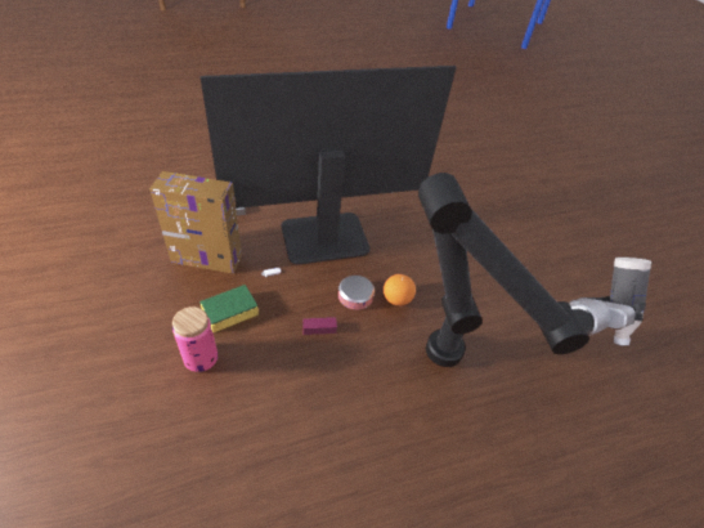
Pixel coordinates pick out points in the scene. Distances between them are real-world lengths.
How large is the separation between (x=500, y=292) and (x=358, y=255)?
1.224 feet

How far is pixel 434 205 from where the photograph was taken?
68.3 centimetres

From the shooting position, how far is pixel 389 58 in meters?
2.073

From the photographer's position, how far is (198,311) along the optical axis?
2.949 feet

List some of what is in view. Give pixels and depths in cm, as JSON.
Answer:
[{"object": "block", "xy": [319, 326], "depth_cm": 104.1}, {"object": "can", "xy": [355, 292], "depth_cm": 110.3}, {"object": "box", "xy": [198, 220], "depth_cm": 103.8}, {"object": "sponge", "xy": [229, 308], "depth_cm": 103.8}]

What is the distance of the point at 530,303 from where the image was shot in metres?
0.769

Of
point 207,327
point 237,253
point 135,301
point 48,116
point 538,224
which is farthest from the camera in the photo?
point 48,116

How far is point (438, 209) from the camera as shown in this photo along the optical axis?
67.4cm

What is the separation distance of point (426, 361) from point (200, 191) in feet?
2.029

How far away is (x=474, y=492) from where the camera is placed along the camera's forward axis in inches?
33.50

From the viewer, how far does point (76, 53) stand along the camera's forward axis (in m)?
1.866

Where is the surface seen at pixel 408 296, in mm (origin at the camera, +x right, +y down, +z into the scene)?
(132, 77, 1092)

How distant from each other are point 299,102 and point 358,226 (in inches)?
16.90

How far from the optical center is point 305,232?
4.147 feet

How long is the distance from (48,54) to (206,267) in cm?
137.3

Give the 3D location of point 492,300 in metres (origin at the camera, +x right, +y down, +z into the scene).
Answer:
(0.350, 0.092, 1.171)

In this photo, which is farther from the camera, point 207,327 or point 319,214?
point 319,214

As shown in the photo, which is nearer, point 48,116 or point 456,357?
point 456,357
